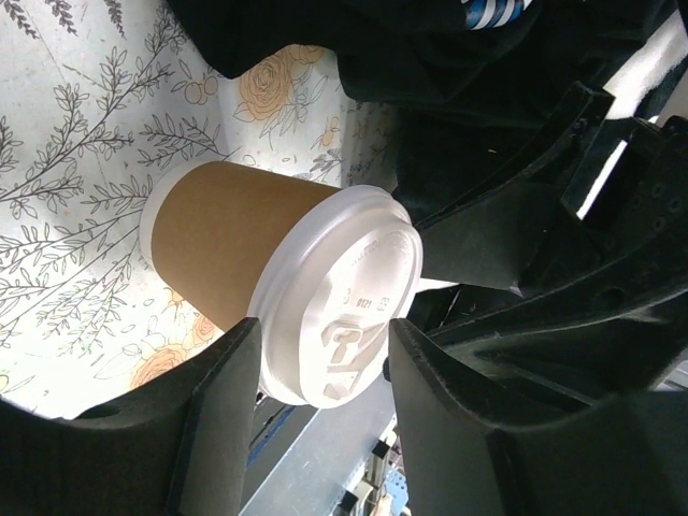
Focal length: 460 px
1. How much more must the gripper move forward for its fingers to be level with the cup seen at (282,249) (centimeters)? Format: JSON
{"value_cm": 1.8}
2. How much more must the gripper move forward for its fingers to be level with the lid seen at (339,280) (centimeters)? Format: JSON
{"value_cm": 1.6}
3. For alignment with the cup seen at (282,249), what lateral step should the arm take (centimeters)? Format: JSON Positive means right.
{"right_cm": -1.4}
